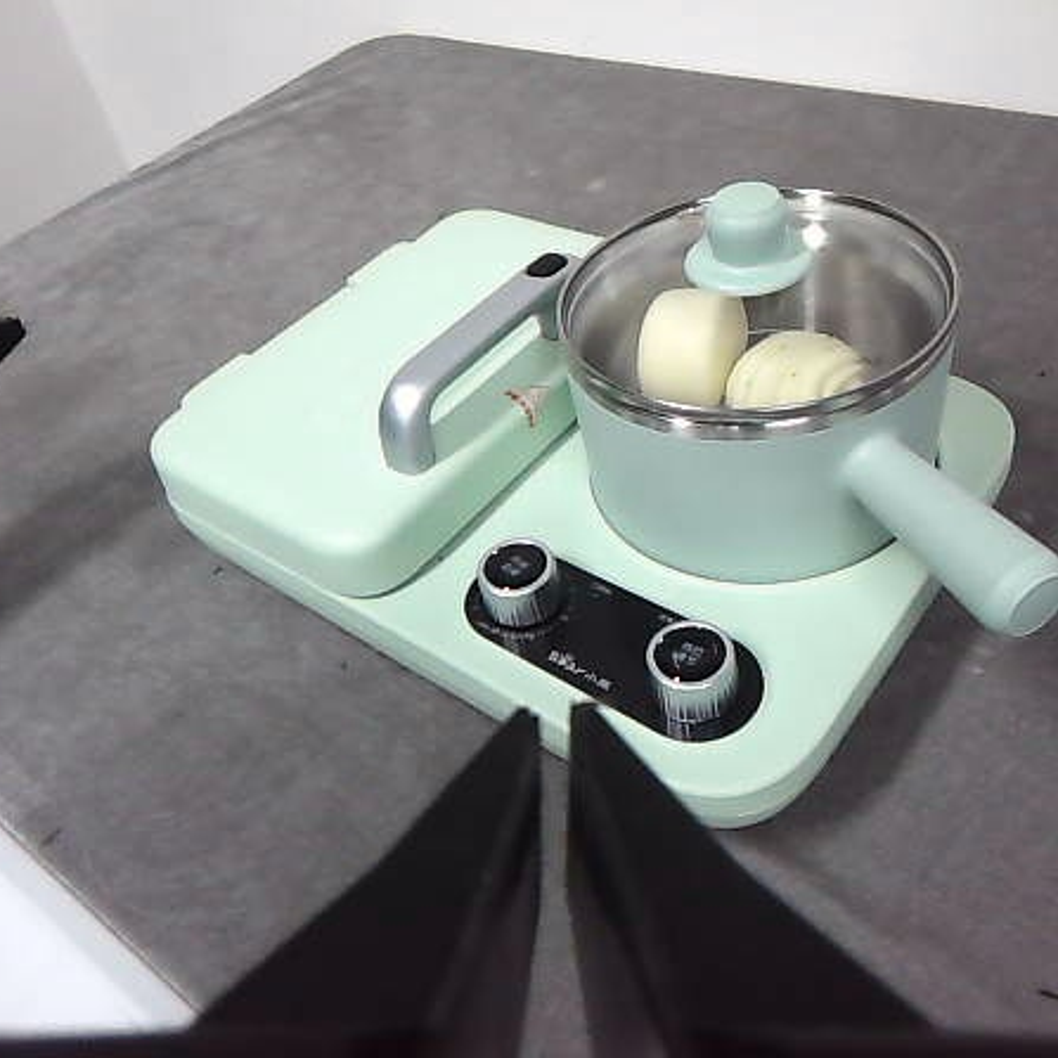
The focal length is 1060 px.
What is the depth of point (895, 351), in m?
0.442
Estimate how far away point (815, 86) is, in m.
0.880
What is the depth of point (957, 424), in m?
0.482
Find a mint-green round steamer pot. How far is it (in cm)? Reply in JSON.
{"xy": [791, 491], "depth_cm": 39.7}
